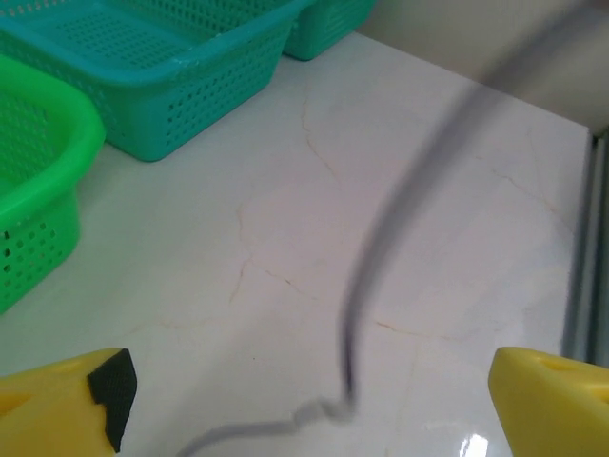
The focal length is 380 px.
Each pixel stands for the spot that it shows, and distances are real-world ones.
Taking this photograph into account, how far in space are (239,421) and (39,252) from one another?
153mm

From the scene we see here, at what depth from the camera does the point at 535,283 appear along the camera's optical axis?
0.310 m

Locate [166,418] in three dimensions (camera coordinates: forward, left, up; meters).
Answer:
(0.207, 0.077, -0.106)

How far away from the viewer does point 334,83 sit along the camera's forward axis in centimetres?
46.8

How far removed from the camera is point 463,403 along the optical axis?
0.778ft

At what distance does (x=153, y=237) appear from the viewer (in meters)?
0.282

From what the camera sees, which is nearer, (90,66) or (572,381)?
(572,381)

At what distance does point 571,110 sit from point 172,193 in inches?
23.00

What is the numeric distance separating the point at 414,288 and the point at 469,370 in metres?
0.067

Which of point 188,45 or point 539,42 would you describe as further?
point 539,42

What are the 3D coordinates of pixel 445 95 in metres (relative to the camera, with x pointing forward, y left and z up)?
(0.490, -0.185, 0.174)

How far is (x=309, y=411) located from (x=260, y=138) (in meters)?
0.257

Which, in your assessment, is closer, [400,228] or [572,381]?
[572,381]

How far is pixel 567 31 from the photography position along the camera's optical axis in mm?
505

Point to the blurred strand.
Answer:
(382,238)

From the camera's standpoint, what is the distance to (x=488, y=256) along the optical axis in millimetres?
320

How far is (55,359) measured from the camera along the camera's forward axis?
21.7 centimetres

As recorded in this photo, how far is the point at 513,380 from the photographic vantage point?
8.5cm
